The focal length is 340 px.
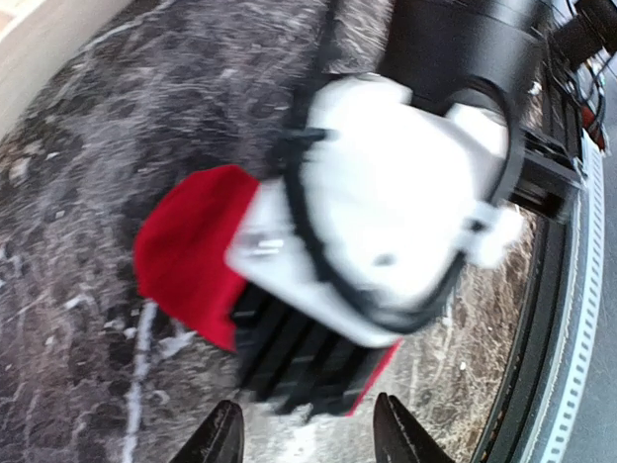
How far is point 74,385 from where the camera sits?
0.413 feet

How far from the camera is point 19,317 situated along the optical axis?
12.4 centimetres

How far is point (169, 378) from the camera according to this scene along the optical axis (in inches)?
5.59

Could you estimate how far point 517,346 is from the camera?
20.6 centimetres

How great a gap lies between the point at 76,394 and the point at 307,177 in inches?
6.09

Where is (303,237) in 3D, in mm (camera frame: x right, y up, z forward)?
(-1, -1, 64)

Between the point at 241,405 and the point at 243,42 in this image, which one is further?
the point at 243,42

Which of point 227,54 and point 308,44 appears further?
point 308,44

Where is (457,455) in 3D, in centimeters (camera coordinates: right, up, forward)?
(9.8, -14.6, 17.4)

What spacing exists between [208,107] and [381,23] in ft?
0.55

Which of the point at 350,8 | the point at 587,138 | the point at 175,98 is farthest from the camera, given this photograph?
the point at 587,138

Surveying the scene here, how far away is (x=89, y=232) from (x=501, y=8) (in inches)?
7.40

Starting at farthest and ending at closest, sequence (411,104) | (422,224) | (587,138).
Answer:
(587,138), (411,104), (422,224)

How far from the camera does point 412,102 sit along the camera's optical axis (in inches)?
3.48

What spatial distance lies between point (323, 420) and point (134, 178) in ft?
0.52

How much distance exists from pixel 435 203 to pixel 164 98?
6.65 inches

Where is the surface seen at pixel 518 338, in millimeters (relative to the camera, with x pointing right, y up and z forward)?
(154, -78, 208)

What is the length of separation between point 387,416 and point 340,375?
29 millimetres

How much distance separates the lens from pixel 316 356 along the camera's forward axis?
0.196 ft

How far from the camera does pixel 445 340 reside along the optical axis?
0.19 metres

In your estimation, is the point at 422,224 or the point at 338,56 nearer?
the point at 422,224

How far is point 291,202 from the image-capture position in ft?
0.22

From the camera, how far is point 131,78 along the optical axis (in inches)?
6.68
